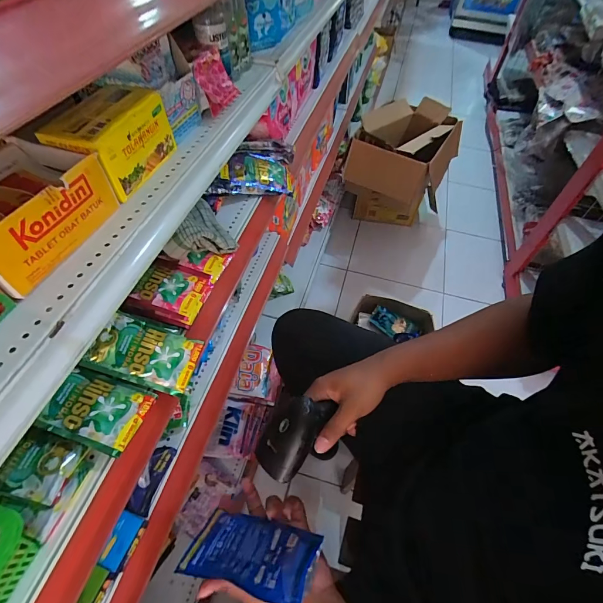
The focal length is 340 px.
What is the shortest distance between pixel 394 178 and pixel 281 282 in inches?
24.04

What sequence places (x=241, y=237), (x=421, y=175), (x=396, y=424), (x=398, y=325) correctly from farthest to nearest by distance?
(x=421, y=175) → (x=398, y=325) → (x=241, y=237) → (x=396, y=424)

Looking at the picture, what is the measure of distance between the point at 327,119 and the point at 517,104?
1.76 m

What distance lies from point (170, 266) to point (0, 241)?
0.25 m

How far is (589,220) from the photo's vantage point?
1.10 metres

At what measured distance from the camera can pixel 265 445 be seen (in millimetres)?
408

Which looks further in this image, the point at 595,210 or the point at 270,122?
the point at 595,210

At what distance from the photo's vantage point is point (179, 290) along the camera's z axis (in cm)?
47.3

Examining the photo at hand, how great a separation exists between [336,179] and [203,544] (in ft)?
4.50

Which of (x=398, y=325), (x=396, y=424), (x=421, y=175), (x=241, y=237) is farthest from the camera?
(x=421, y=175)

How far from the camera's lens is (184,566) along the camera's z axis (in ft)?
1.34

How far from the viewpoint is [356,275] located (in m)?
1.44

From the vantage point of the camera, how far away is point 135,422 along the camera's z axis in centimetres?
37.8

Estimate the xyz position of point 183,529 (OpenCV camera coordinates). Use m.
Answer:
(-0.272, 0.525, 0.793)

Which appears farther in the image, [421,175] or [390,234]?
[390,234]

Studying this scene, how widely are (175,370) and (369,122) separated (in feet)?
3.94

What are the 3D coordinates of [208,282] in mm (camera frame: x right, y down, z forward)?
(-133, -27, 493)

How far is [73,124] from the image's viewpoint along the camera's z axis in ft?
1.03

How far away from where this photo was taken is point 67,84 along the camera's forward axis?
0.23 m

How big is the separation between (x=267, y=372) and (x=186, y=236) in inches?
22.60

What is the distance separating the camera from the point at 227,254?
0.53 meters

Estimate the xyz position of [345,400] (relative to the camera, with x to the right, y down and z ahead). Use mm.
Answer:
(56, 125, 434)
